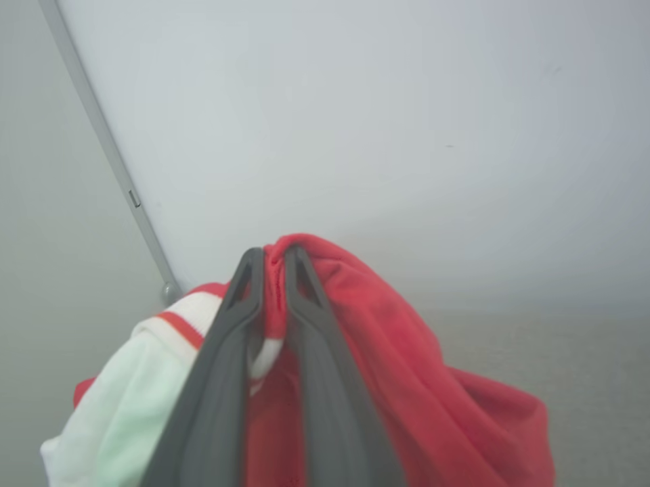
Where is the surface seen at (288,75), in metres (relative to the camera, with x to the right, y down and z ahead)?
(-0.053, -0.246, 0.471)

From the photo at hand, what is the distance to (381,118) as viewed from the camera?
47.9 cm

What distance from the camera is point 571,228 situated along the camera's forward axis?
508mm

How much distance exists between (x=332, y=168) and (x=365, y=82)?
5.40 inches

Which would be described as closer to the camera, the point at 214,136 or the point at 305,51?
the point at 305,51

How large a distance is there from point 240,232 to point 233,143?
18.6cm

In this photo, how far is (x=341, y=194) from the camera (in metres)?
0.561

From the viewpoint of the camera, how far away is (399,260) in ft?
1.997

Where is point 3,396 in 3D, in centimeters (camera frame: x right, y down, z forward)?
(-41.2, 19.9, 37.4)

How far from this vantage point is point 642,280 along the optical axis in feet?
1.726

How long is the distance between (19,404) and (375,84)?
2.115ft

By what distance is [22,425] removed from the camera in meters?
0.386

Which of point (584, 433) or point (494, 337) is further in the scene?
point (494, 337)

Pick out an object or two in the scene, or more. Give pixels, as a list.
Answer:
- thin grey metal strip (102, 143)

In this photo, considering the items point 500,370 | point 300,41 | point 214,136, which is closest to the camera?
point 500,370

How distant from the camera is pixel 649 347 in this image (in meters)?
0.368

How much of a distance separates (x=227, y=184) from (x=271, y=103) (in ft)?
0.582

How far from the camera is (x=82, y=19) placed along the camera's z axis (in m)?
0.463
